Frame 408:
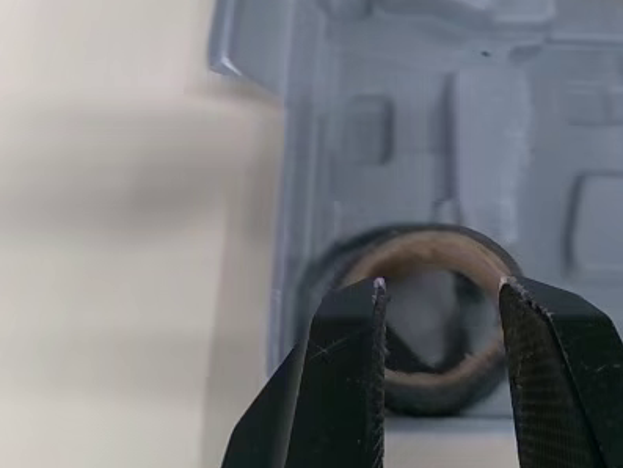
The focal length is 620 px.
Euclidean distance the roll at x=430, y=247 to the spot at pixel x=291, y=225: 3.4 cm
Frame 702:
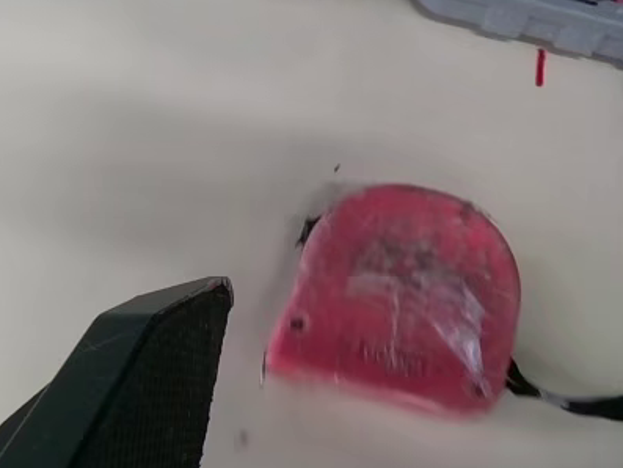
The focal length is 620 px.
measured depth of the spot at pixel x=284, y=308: 14.7 cm
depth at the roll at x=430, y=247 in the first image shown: 14.0 cm
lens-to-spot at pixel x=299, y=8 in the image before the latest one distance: 17.0 cm
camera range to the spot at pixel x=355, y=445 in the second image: 14.8 cm
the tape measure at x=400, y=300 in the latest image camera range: 14.5 cm
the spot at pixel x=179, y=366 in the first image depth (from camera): 15.1 cm
